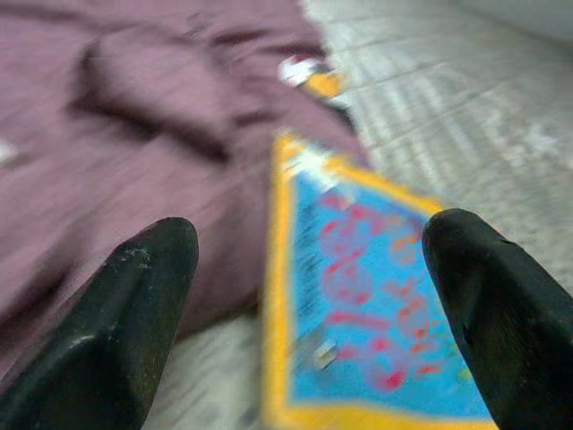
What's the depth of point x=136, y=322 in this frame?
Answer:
6.4 cm
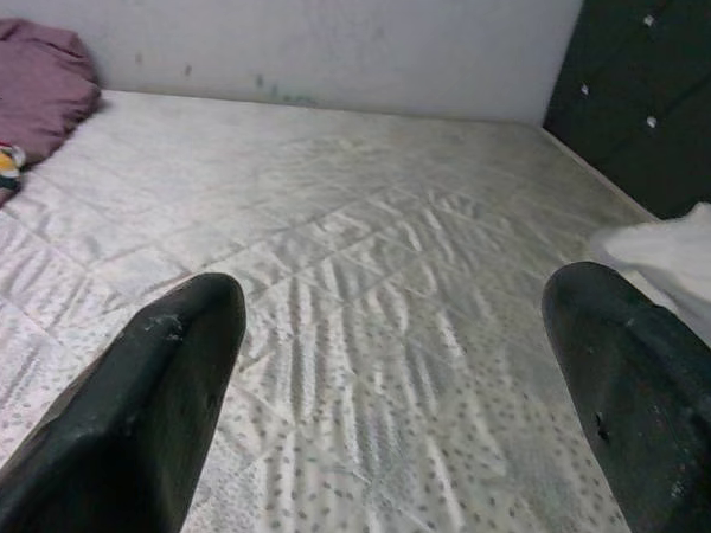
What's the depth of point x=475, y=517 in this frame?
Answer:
43.0 cm
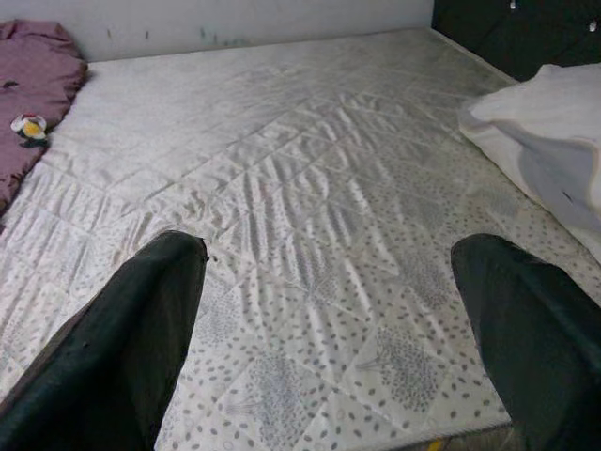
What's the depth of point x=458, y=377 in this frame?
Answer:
45.1 cm
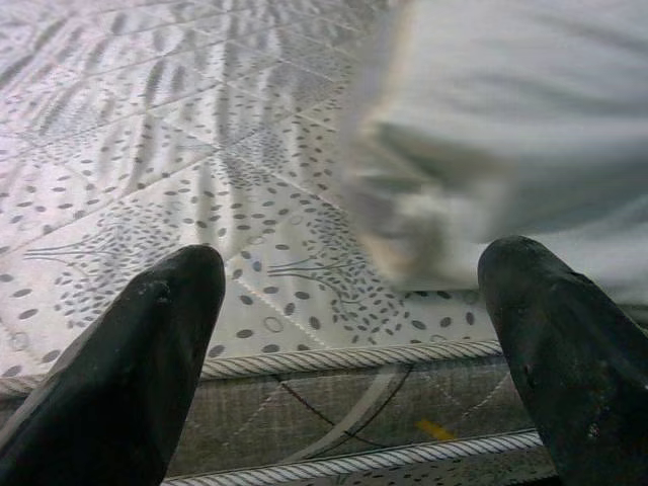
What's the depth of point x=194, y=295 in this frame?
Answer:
8.3 cm
